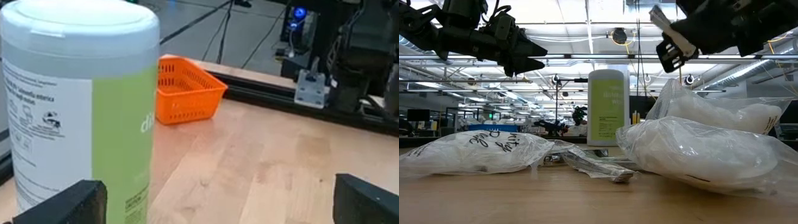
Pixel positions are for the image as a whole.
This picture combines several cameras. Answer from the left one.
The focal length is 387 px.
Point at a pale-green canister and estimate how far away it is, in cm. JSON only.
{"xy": [81, 134], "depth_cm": 24.9}
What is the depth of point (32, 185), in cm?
27.3
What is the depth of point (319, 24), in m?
1.080
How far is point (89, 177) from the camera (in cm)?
26.6
